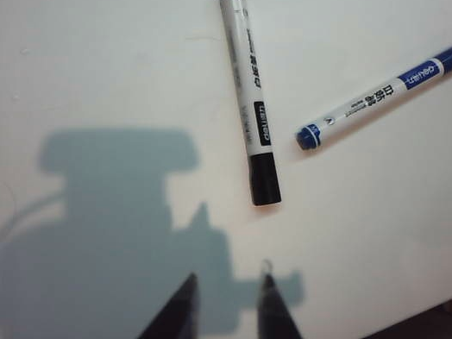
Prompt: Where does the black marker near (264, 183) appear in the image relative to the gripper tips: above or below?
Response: above

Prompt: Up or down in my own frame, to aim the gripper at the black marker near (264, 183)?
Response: down

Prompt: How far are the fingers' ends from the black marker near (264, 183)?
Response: 14.1 centimetres

